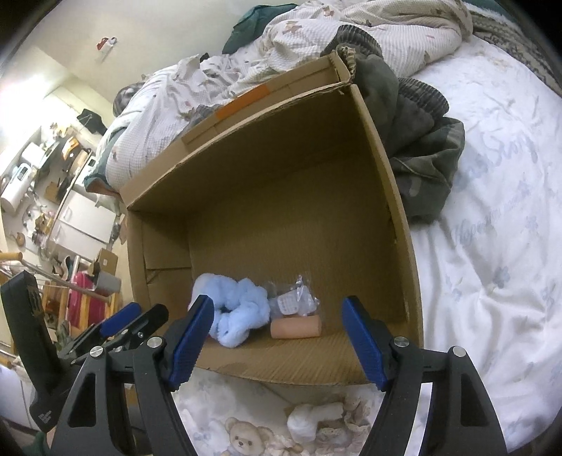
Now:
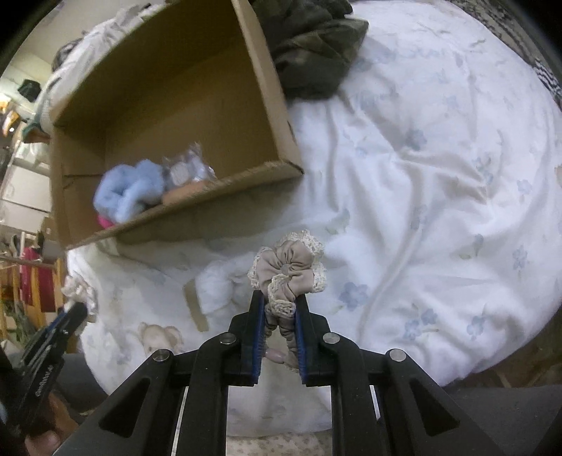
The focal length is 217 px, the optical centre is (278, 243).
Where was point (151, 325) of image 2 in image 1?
[242, 421]
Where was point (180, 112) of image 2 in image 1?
[283, 231]
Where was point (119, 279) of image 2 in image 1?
[208, 375]
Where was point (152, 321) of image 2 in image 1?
[244, 418]
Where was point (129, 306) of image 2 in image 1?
[218, 400]
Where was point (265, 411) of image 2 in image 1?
out of view
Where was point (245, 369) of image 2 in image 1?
on the gripper
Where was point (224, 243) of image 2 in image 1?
hidden
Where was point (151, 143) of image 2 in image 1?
[249, 256]
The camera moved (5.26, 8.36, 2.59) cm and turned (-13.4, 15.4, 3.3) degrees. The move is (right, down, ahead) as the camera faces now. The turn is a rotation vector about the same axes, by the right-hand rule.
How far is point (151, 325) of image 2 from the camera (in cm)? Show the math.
Match in image 1: (242, 421)
Lens distortion: too large to triangulate
Depth by eye ≈ 20.2 cm
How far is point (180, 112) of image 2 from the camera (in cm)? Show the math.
Match in image 1: (283, 231)
Lens distortion: too large to triangulate
Depth by eye ≈ 19.4 cm
